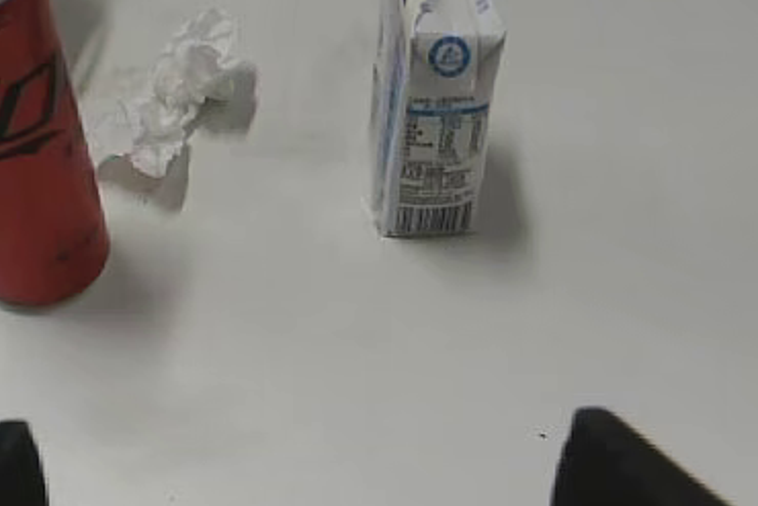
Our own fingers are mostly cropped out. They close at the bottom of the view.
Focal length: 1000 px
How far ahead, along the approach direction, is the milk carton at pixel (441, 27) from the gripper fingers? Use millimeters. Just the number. 247
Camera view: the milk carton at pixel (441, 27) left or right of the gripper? right
